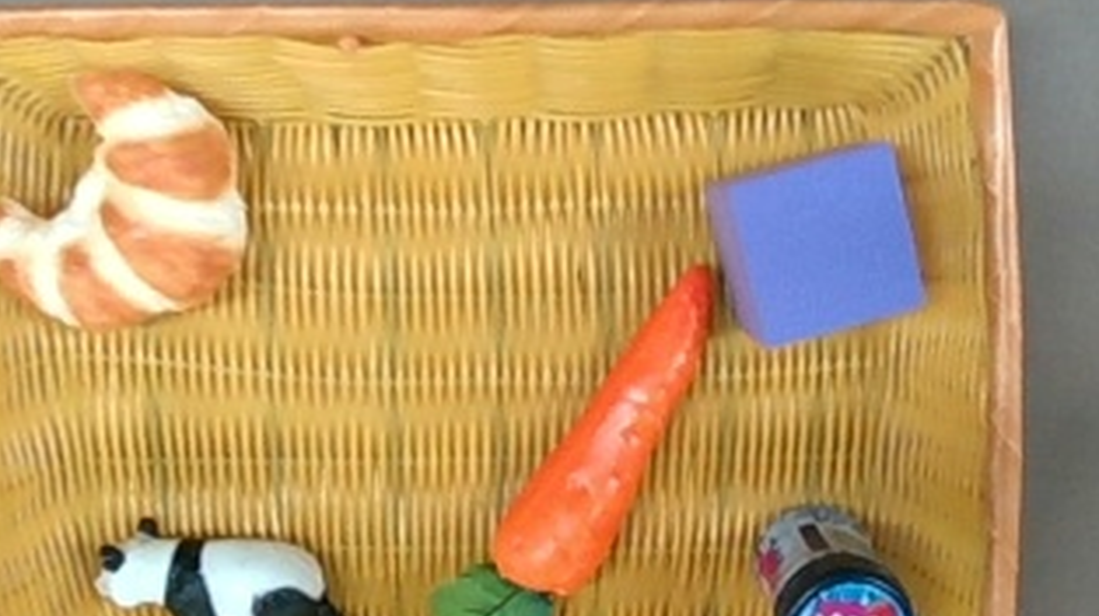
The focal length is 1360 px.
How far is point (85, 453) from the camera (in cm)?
54.8
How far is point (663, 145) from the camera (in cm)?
53.6
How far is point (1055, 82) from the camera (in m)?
0.539
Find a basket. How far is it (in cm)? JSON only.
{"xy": [470, 180], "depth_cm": 53.9}
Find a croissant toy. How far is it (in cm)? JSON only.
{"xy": [152, 232], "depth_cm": 49.4}
